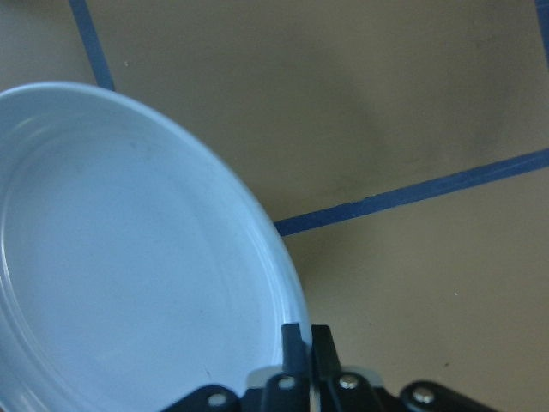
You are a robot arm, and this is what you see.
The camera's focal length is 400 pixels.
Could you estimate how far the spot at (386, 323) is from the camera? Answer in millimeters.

242 mm

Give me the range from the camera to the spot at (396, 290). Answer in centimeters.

23.8 cm

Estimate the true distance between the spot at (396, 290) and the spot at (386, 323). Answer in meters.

0.022 m

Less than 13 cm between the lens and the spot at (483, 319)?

no

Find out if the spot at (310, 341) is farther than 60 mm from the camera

yes

